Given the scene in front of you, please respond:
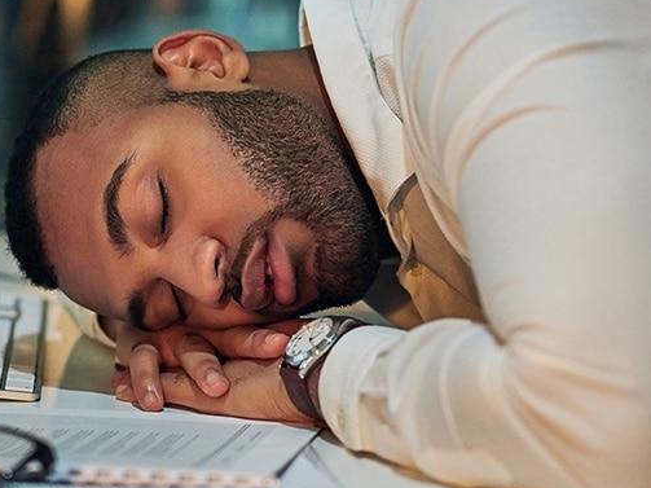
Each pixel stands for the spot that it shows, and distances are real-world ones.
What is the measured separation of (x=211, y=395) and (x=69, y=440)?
191 millimetres

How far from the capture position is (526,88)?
35.6 inches

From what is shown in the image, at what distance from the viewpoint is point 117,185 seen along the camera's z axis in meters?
1.19

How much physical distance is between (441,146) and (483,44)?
0.26ft

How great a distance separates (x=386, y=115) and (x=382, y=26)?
3.0 inches

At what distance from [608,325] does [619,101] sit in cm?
15

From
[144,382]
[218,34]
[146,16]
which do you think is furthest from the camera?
[146,16]

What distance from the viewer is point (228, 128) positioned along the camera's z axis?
123cm

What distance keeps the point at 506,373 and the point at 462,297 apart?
0.36 meters

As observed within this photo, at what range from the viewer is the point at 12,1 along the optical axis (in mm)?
3351

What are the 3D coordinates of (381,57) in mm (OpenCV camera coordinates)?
(46, -156, 1178)

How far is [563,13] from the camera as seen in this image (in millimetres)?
957

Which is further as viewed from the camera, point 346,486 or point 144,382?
point 144,382

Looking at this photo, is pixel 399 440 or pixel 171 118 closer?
pixel 399 440

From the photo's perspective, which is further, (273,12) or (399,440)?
(273,12)

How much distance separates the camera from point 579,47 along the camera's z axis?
3.03ft

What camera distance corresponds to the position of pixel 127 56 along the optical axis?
4.57 ft

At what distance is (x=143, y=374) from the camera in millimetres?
1176

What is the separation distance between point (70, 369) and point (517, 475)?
1.87 ft

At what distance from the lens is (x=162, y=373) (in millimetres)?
1217

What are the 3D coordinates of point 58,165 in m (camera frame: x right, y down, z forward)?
(-0.24, -0.07, 1.28)

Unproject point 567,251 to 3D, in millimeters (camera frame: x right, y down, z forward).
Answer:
(145, 4, 859)

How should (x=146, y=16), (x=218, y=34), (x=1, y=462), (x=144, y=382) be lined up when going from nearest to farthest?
(x=1, y=462) → (x=144, y=382) → (x=218, y=34) → (x=146, y=16)
